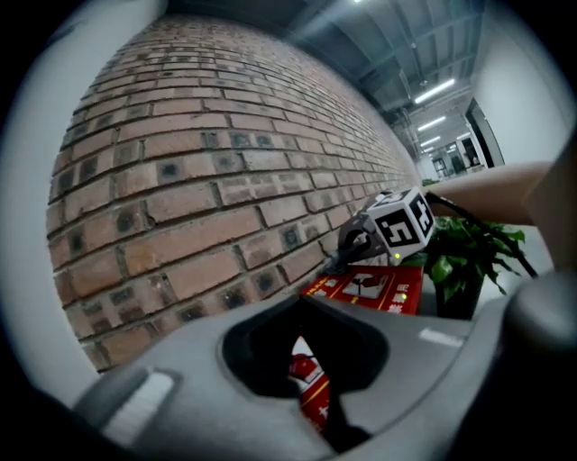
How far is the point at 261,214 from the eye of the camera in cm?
25.7

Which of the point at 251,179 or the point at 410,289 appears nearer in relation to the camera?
the point at 410,289

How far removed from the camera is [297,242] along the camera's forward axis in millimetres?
290

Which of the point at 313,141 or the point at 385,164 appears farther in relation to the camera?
the point at 385,164

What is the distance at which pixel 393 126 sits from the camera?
2.609m

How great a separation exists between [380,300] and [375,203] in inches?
5.76

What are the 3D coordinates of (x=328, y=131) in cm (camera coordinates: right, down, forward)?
(14.1, -40.4, 48.0)

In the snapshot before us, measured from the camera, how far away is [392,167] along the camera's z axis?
105.6cm

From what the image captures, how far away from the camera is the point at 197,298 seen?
16.8 cm

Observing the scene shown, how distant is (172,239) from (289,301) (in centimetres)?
19.4

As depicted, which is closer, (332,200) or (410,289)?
(410,289)

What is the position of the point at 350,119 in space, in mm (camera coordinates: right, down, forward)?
(357, -703, 694)

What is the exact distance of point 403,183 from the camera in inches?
49.33

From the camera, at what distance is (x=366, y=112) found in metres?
1.161

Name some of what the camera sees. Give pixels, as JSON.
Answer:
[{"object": "green plant", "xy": [479, 256]}]

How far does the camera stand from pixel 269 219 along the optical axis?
26.3 centimetres

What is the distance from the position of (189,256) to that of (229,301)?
0.311 feet

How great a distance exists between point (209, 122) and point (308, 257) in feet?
1.219
